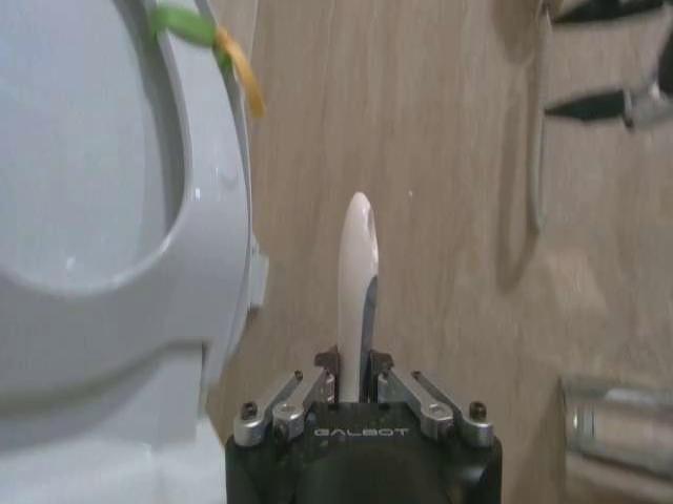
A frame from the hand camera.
With pixel x=592, y=159 set to zero depth, pixel x=302, y=258 sits at 9 inches.
The depth of pixel x=93, y=463 is 11 inches.
Pixel x=37, y=286 has a depth from the camera of 10 inches.
The estimated depth of pixel x=298, y=176 from the camera is 32 inches.
A straight line from pixel x=298, y=176 to pixel x=93, y=463 would be 23 inches long.
